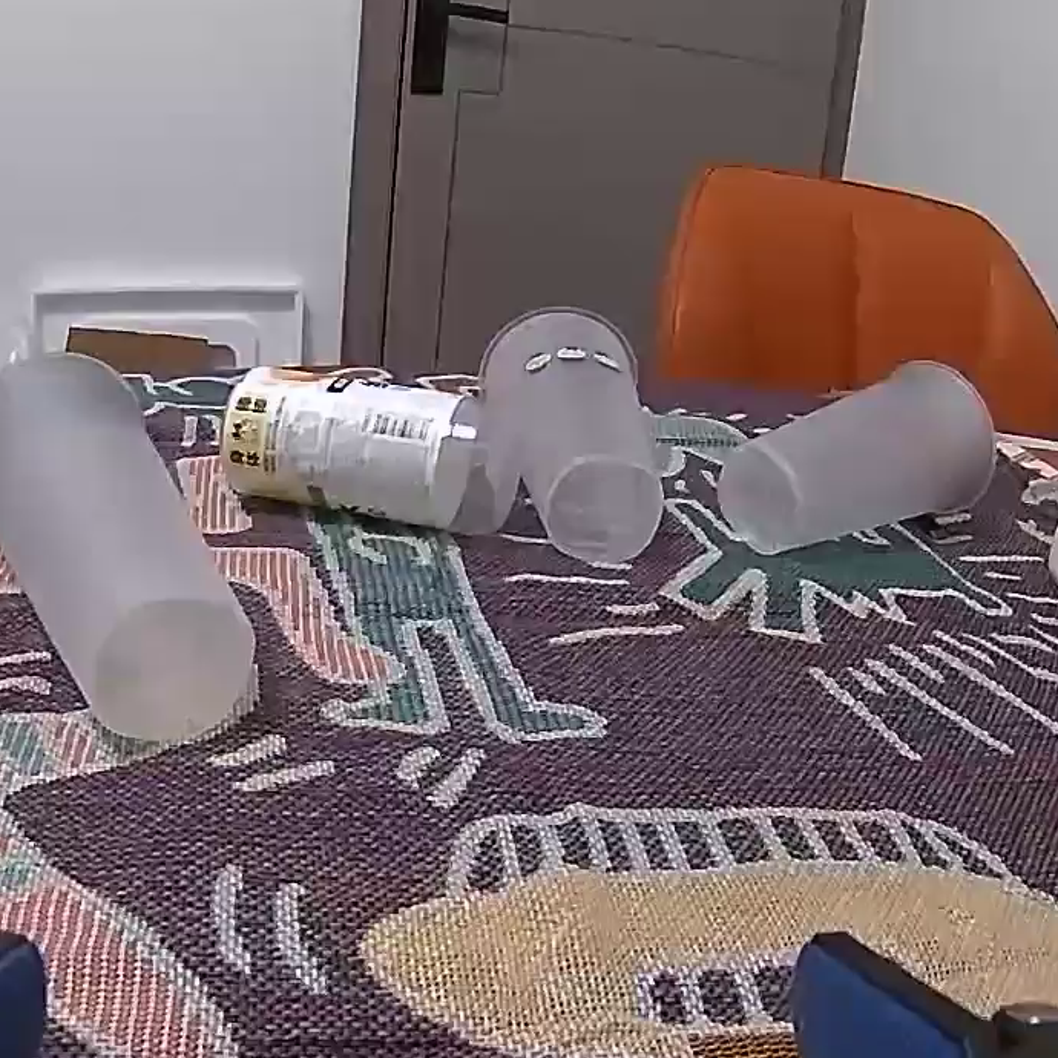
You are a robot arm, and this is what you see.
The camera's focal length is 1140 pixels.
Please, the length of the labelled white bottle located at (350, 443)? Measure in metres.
0.116 m

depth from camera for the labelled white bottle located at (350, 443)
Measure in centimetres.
48.2 cm

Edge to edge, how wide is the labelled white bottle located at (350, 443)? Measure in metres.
0.064 m

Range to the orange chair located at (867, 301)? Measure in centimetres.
101.5 cm

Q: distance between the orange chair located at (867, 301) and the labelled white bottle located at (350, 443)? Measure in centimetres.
75.4 cm

